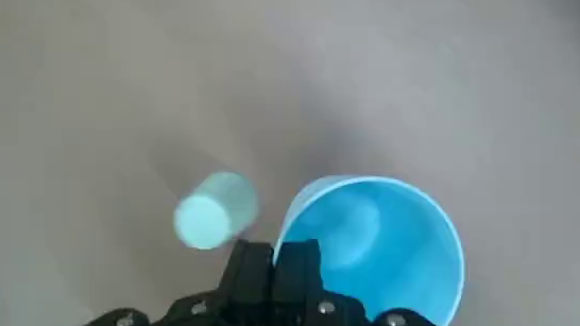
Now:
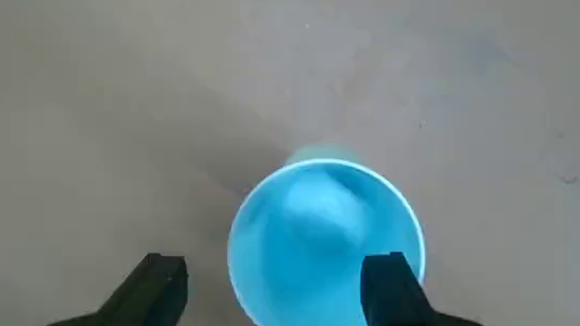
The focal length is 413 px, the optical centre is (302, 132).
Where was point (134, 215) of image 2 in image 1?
[113, 192]
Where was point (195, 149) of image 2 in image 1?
[156, 161]
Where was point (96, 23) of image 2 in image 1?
[112, 69]
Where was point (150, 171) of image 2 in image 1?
[127, 168]
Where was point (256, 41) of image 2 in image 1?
[206, 101]
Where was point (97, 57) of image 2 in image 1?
[109, 90]
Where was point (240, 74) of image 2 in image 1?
[192, 120]
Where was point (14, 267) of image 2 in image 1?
[40, 206]
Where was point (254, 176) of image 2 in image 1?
[188, 187]
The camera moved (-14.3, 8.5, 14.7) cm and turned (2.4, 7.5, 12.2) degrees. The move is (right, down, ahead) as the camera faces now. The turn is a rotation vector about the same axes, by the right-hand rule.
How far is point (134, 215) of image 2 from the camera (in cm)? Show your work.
Match in image 1: (113, 192)
Lens distortion: small
With the camera's turn undone = (113, 192) rotated by (-2.4, -7.5, -12.2) degrees = (62, 262)
Parallax in x = 62 − 134 = -72 px
Pixels from centre = 62 − 302 = -240 px
Depth = (focal length × move right − pixels from centre × move ahead) ÷ parallax = (413 × (-14.3) − (-240) × 14.7) ÷ (-72) = (-5905.9 − (-3528)) ÷ (-72) = -2377.9 ÷ (-72) = 33.0 cm
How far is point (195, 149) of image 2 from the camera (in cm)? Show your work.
Match in image 1: (156, 161)
Lens distortion: small
With the camera's turn undone = (156, 161) rotated by (-2.4, -7.5, -12.2) degrees = (103, 219)
Parallax in x = 103 − 195 = -92 px
Pixels from centre = 103 − 302 = -199 px
Depth = (focal length × move right − pixels from centre × move ahead) ÷ parallax = (413 × (-14.3) − (-199) × 14.7) ÷ (-92) = (-5905.9 − (-2925.3)) ÷ (-92) = -2980.6 ÷ (-92) = 32.4 cm
